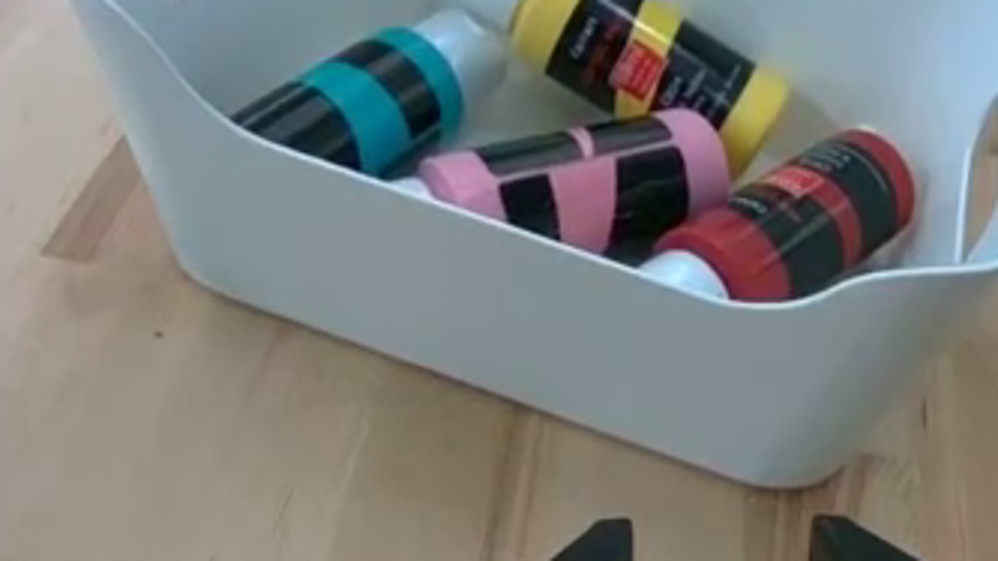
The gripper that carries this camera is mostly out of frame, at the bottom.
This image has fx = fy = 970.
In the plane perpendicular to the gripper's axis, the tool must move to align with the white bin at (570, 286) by 24 mm to the left and 9 mm up.
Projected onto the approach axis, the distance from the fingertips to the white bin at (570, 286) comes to 85 mm.
